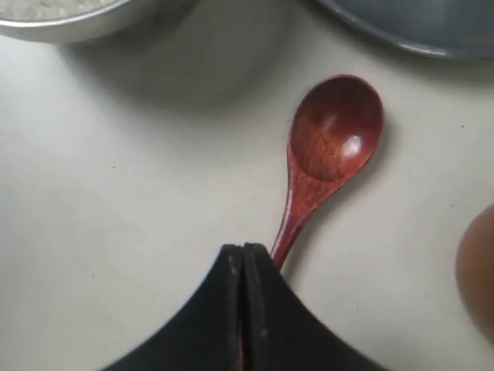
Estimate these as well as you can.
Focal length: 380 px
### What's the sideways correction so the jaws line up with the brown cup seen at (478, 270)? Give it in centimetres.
8.7 centimetres right

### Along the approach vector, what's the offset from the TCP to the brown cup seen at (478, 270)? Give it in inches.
0.7 inches

